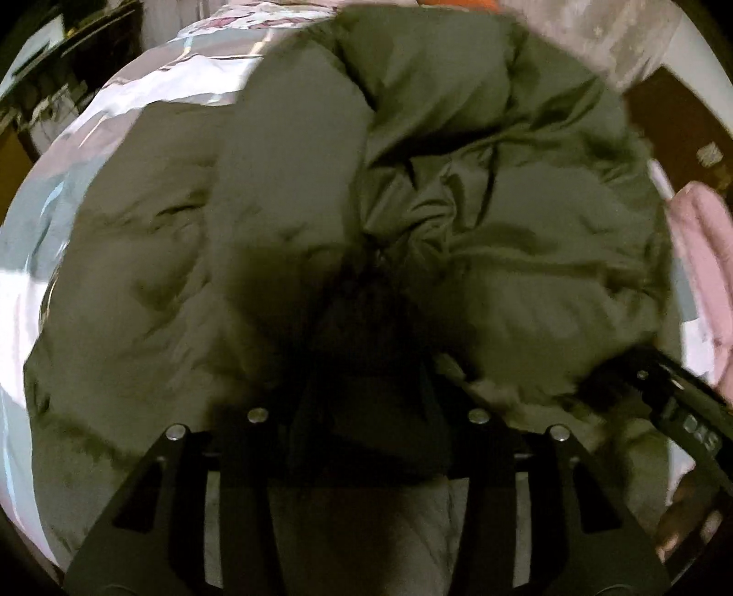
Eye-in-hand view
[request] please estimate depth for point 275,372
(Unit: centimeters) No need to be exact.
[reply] 11
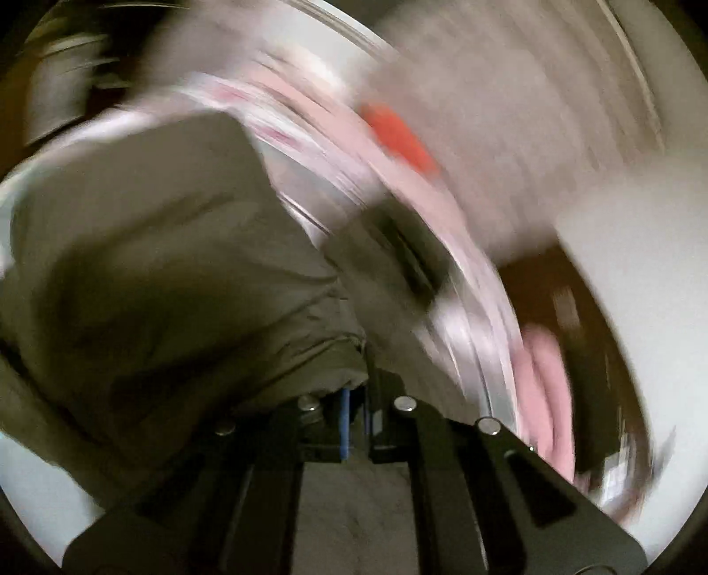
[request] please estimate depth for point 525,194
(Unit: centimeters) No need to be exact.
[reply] 147
